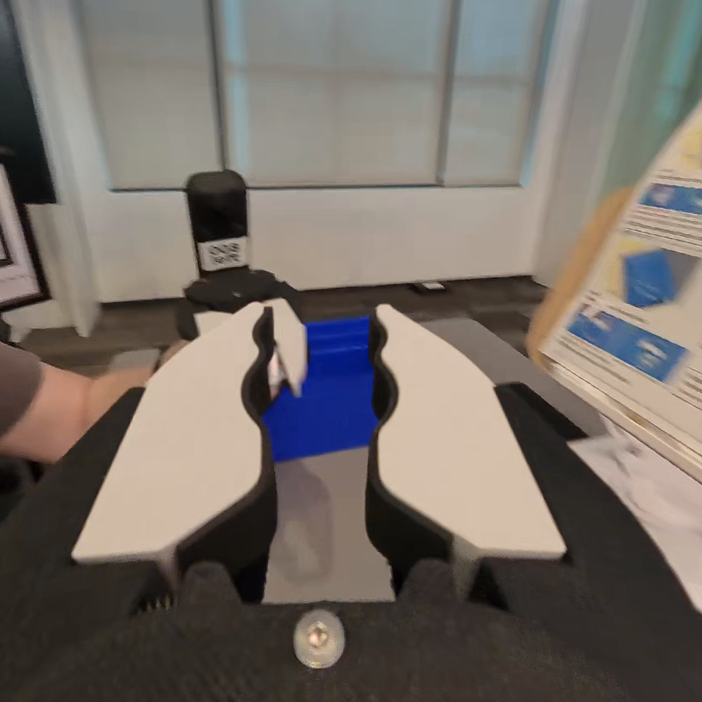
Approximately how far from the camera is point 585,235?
1.781ft

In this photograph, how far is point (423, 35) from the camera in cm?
279.0

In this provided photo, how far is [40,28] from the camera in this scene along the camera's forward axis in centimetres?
212.7

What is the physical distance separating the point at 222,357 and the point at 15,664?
0.206 ft

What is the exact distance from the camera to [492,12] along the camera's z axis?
2.856 m

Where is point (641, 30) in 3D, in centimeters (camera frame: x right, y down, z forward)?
(183.1, -205.6, 283.3)

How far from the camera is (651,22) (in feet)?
9.252

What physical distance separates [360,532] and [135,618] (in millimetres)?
460

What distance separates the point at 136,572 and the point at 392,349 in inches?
2.69

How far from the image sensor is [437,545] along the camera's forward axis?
0.068 metres

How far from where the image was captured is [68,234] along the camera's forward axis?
92.75 inches

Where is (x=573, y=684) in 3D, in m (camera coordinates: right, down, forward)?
(0.023, 0.035, 0.050)

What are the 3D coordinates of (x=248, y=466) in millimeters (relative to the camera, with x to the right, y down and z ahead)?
(-18, 20, 76)

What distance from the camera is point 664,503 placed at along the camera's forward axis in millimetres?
526

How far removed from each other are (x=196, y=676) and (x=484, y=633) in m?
0.032

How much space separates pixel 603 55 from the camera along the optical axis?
289.2cm

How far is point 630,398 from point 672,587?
1.496 feet

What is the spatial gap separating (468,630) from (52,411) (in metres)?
0.554
